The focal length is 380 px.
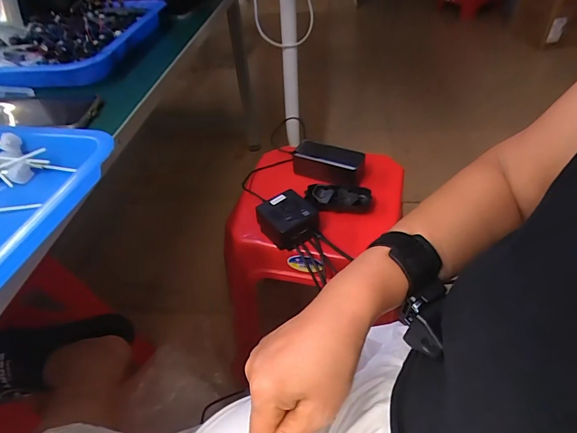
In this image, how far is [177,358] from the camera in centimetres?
83.5

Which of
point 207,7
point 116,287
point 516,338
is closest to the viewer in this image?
point 516,338

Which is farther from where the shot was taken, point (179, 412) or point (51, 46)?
point (179, 412)

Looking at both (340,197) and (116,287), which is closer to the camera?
(340,197)

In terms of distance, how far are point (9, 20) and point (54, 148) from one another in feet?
1.027

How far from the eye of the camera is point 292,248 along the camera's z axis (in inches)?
23.50

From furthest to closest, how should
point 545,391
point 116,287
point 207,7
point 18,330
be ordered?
point 116,287
point 207,7
point 18,330
point 545,391

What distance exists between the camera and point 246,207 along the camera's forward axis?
0.640m

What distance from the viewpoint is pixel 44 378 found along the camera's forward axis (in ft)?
1.744

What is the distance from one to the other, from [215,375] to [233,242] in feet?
1.279

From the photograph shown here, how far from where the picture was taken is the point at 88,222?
3.728ft

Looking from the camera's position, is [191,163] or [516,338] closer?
[516,338]

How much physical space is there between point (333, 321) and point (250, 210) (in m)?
0.378

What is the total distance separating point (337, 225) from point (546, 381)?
45.6 centimetres

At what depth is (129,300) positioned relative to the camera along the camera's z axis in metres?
1.048

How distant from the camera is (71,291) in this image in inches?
29.65

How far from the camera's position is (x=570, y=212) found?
8.92 inches

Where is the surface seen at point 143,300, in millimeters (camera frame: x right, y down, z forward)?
(-406, 236, 1065)

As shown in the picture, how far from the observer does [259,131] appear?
55.12 inches

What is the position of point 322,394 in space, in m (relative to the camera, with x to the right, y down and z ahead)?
(0.023, 0.120, 0.257)

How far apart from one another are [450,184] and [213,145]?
1.133 m

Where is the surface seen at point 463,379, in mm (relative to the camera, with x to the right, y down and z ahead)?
(103, 96, 224)

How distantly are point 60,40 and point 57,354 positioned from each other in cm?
43.3
